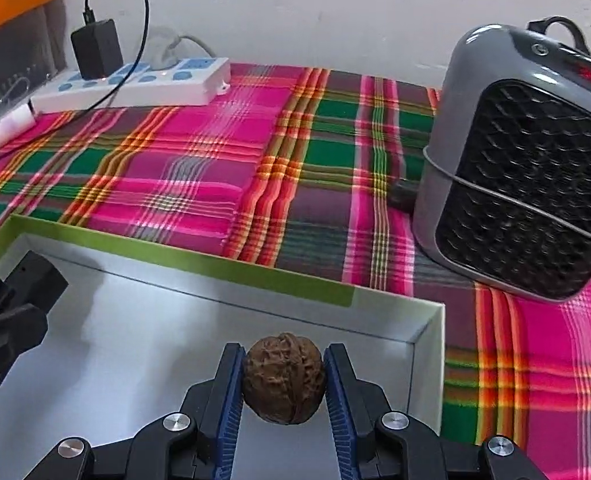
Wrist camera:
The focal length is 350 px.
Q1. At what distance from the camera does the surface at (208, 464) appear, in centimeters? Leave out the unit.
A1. 6.5

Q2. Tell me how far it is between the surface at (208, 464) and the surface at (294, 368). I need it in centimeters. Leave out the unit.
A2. 4.2

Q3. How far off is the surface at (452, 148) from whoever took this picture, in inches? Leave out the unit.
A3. 5.4

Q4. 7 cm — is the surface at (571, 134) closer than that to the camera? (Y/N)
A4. N.

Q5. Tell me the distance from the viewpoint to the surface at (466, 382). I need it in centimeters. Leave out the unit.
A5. 14.2

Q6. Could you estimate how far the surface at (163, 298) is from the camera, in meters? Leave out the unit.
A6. 0.167

